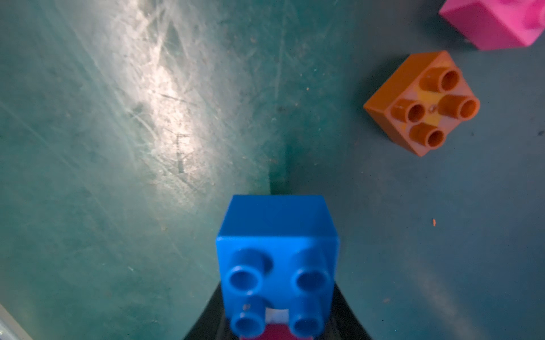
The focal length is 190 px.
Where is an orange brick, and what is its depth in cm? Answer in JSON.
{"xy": [421, 102], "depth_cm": 7.9}
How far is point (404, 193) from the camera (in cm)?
12.1
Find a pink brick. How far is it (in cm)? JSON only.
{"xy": [495, 23], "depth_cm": 7.6}
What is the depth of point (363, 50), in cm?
9.0
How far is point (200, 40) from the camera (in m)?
0.084
